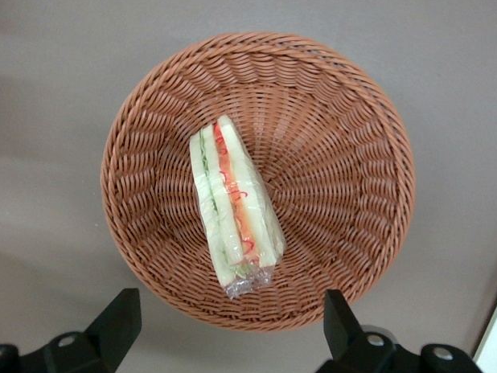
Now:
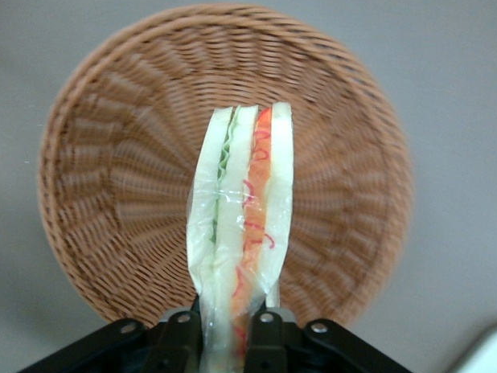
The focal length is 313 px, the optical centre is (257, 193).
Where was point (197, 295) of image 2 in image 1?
on the gripper
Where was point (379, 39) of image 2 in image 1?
[329, 9]
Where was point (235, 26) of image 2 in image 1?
[207, 59]
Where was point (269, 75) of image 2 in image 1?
[249, 81]
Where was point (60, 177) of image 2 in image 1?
[127, 226]
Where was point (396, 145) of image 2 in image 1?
[374, 95]
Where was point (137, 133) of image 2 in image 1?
[165, 170]
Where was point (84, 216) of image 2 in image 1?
[154, 249]
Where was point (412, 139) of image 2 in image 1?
[392, 80]
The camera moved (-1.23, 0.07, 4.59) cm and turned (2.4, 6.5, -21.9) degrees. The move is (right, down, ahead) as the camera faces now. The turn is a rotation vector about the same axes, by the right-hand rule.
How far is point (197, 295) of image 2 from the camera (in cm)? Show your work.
Match in image 1: it moves with the camera, so can't triangulate
Depth: about 13.5 cm
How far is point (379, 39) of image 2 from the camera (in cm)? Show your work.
Match in image 1: (329, 9)
Lens distortion: small
Without the rotation = (329, 9) rotated by (-2.4, -6.5, 21.9) degrees = (349, 62)
Parallax in x = 349 - 379 = -30 px
Pixels from centre = 349 - 257 = 92 px
Depth = (focal length * move right - pixels from centre * move ahead) / parallax = (313 * (-1.23) - 92 * 4.59) / (-30) = (-384.99 - 422.28) / (-30) = -807.27 / (-30) = 26.9 cm
